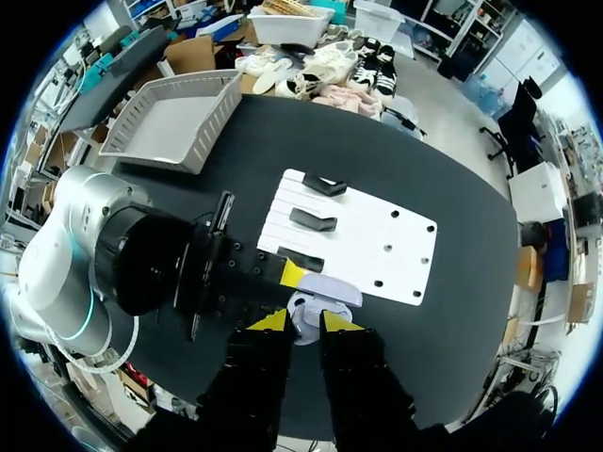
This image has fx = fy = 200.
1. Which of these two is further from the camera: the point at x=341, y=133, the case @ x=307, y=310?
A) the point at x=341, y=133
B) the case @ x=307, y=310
A) the point at x=341, y=133
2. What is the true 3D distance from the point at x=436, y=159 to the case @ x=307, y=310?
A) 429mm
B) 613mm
A) 429mm
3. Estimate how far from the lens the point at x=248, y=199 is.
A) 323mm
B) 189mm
A) 323mm
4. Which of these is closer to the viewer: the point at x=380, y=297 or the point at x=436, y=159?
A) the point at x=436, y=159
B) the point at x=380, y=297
B) the point at x=380, y=297
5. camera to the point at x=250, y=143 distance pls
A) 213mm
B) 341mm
B) 341mm
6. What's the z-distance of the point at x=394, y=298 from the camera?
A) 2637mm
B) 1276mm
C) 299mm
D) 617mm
C) 299mm
